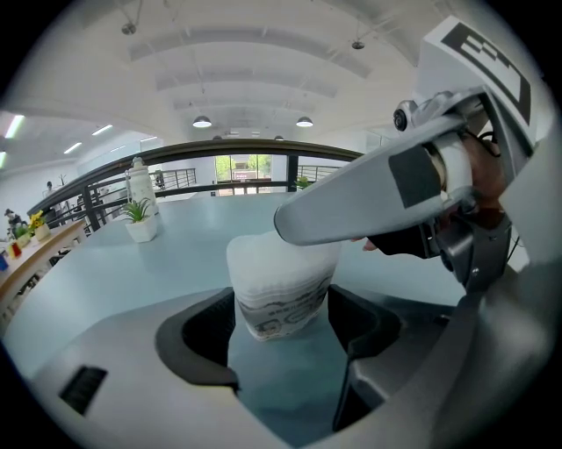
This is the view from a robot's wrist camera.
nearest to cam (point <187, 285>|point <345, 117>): point <187, 285>
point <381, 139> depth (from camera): 3.79 m
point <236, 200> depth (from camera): 0.50 m
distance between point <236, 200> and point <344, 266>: 0.45 m
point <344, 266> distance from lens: 0.17 m
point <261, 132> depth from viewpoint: 5.53 m
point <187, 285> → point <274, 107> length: 6.17 m
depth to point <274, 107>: 4.17 m
